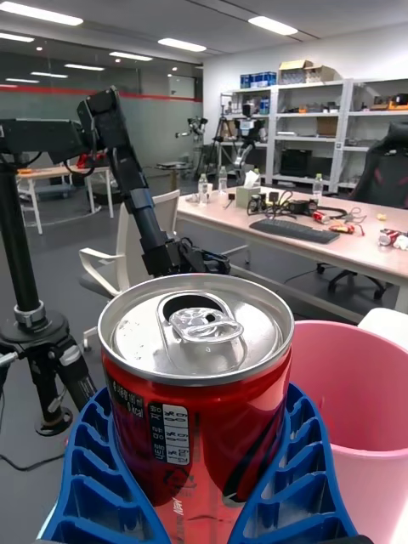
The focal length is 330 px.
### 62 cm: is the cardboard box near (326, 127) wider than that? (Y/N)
N

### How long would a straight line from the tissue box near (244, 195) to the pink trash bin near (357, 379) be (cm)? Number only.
193.5

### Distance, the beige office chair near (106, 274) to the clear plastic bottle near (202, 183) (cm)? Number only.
94.7

